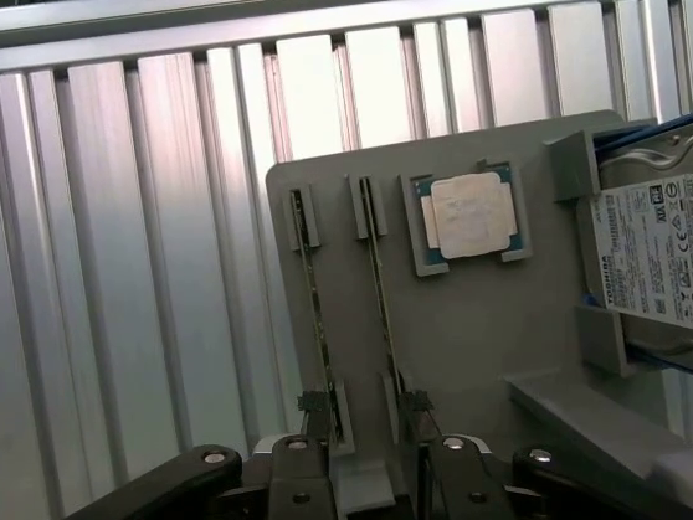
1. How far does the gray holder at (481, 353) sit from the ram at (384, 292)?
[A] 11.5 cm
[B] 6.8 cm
B
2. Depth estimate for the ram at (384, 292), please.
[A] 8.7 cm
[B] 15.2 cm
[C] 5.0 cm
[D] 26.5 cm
D
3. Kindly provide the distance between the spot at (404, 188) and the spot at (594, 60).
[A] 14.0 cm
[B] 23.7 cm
A
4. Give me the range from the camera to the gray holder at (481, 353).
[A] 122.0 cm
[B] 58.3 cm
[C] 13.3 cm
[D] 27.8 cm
D
